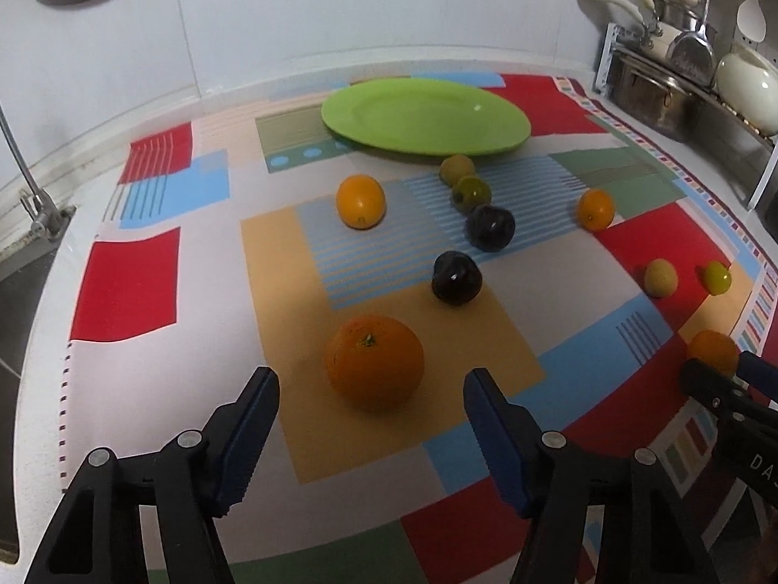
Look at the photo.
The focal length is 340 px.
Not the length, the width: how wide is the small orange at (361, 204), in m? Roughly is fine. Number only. 0.03
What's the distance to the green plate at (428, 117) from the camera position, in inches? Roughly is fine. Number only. 13
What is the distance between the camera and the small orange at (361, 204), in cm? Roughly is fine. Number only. 20
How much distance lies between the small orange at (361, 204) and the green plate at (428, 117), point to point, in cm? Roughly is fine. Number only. 20
